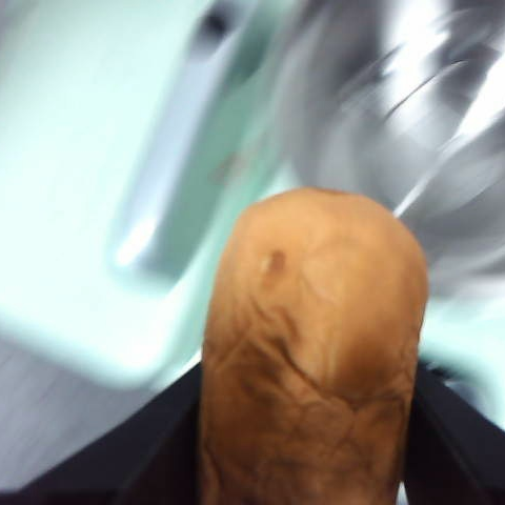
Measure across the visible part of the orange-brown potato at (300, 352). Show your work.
Physical size: about 4.2 cm
Opposite edges: (205, 338), (414, 370)
Apparent size = sqrt((414 - 205)^2 + (370 - 338)^2) = 211 px
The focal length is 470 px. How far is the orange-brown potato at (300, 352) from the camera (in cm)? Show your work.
Depth = focal length * physical size / apparent size = 470 * 4.2 / 211 = 9.4 cm
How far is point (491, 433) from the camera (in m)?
0.081
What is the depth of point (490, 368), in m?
0.244
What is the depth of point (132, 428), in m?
0.084
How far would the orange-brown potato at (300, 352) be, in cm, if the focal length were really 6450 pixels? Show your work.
Depth = focal length * physical size / apparent size = 6450 * 4.2 / 211 = 128.4 cm
